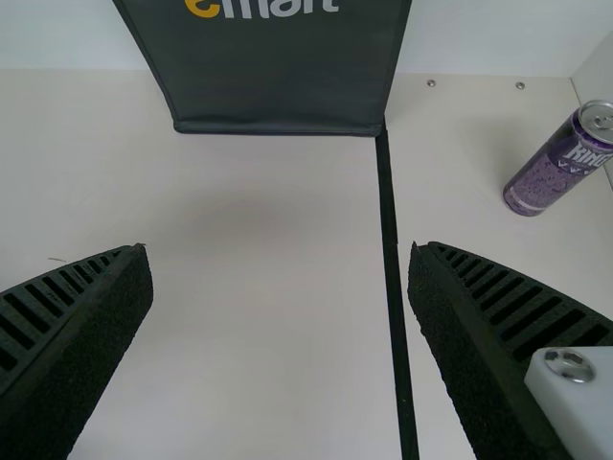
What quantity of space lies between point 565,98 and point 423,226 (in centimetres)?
34.2

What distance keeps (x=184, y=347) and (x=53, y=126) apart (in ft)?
1.272

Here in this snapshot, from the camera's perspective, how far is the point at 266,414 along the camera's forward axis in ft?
1.274

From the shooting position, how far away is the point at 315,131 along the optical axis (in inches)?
21.12

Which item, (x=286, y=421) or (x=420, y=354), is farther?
(x=420, y=354)

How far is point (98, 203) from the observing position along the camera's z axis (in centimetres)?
49.0

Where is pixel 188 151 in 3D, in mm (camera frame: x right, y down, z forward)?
(-167, -109, 526)

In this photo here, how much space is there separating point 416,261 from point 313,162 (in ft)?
1.395

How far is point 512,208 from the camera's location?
1.607 feet

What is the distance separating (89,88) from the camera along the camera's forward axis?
1.883 ft

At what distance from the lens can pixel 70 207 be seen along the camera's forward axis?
487 millimetres

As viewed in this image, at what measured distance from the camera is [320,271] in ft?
1.493

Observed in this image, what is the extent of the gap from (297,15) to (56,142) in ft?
1.286

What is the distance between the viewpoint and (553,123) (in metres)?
0.562

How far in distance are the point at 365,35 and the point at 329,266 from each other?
0.859 ft

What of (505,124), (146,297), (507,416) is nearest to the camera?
(507,416)

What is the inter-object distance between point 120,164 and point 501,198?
1.711 feet

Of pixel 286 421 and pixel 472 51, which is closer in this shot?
pixel 286 421

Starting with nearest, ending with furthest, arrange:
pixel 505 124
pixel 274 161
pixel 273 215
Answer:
pixel 273 215 → pixel 274 161 → pixel 505 124

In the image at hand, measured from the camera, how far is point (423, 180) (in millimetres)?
513

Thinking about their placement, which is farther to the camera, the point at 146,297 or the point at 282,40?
the point at 282,40

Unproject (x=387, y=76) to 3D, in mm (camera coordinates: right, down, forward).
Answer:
(97, -186, 454)

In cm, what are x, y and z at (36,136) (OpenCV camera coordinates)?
(-38.8, -13.3, 53.4)
